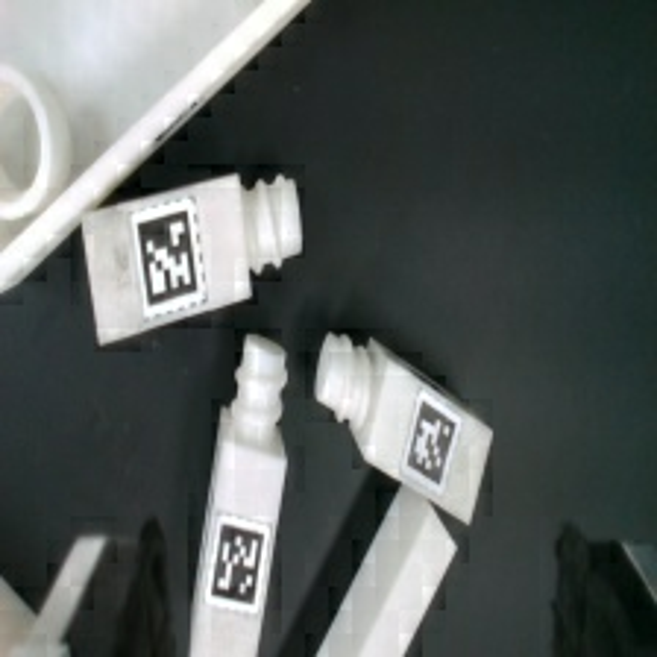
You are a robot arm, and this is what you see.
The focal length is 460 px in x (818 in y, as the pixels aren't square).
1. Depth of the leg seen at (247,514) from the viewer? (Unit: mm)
approximately 212 millimeters
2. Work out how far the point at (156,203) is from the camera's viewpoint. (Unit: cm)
approximately 19.0 centimeters
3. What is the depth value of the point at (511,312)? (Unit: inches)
approximately 10.6 inches
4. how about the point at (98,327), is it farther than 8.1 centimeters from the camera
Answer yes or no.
yes
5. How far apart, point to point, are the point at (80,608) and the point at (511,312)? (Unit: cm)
approximately 24.6 centimeters
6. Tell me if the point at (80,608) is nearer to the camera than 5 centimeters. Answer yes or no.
no
